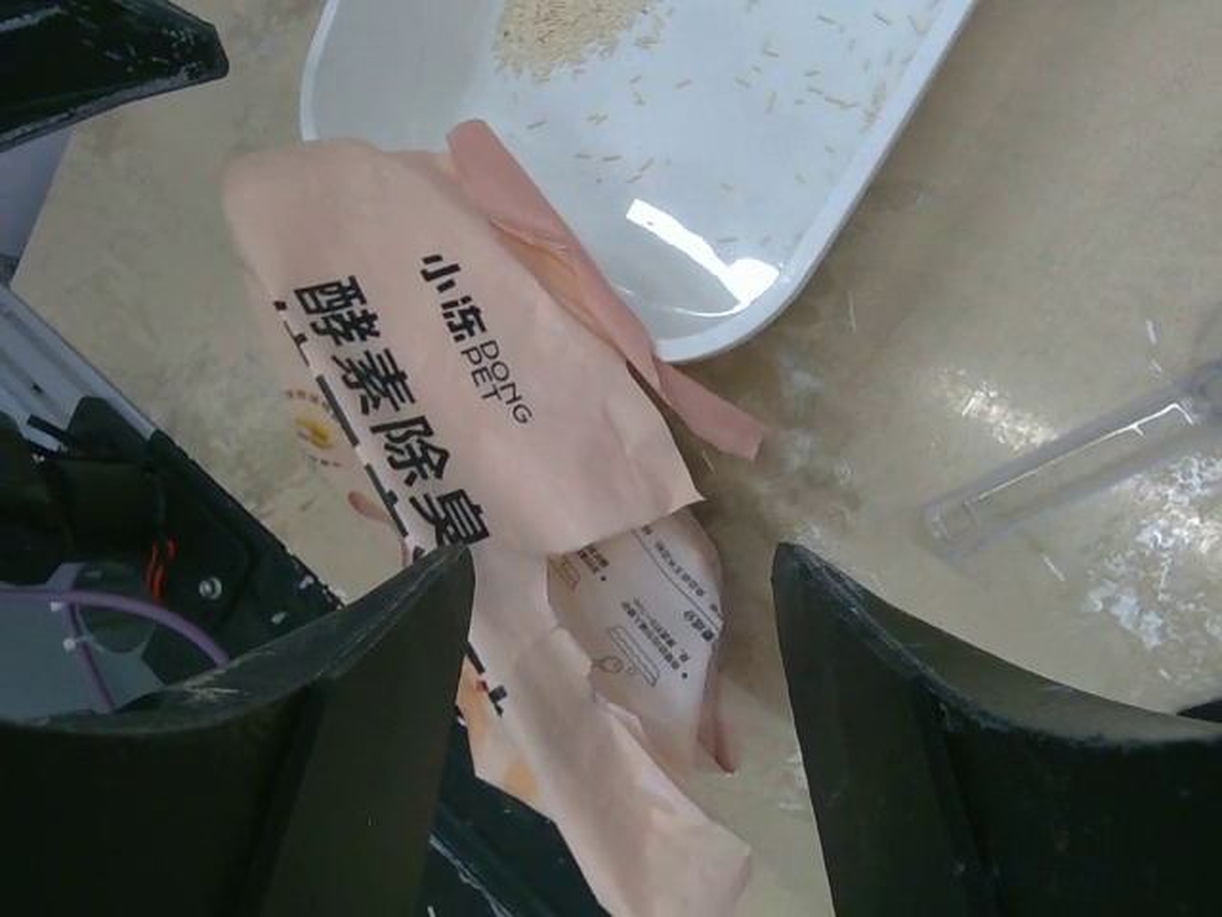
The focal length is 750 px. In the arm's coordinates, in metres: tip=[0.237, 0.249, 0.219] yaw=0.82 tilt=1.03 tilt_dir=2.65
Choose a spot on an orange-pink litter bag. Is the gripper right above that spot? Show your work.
Orange-pink litter bag: at (455, 344)
Going straight down, the gripper lands at: (805, 551)
Gap right in the picture ≈ -0.094 m
Gap up in the picture ≈ 0.072 m
Picture right, in the arm's axes = (cos(yaw), sin(yaw)) = (cos(0.82), sin(0.82)) = (0.682, 0.731)
Picture up, in the arm's axes = (-sin(yaw), cos(yaw)) = (-0.731, 0.682)
Move = gap right × picture right + gap up × picture up = -0.094 × (0.682, 0.731) + 0.072 × (-0.731, 0.682) = (-0.117, -0.020) m
Goal = tip + move = (0.237, 0.249) + (-0.117, -0.020) = (0.120, 0.229) m
Distance to move = √((-0.117)² + (-0.020)²) = 0.119 m
Lined up (within 0.02 m)? 0.119 ≥ 0.02, so no
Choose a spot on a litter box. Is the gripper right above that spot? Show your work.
Litter box: at (707, 153)
Going straight down, the gripper lands at: (805, 551)
Gap right in the picture ≈ -0.039 m
Gap up in the picture ≈ 0.190 m
Picture right, in the arm's axes = (cos(yaw), sin(yaw)) = (cos(0.82), sin(0.82)) = (0.682, 0.731)
Picture up, in the arm's axes = (-sin(yaw), cos(yaw)) = (-0.731, 0.682)
Move = gap right × picture right + gap up × picture up = -0.039 × (0.682, 0.731) + 0.190 × (-0.731, 0.682) = (-0.165, 0.101) m
Goal = tip + move = (0.237, 0.249) + (-0.165, 0.101) = (0.072, 0.350) m
Distance to move = √((-0.165)² + 0.101²) = 0.193 m
Lined up (within 0.02 m)? 0.193 ≥ 0.02, so no
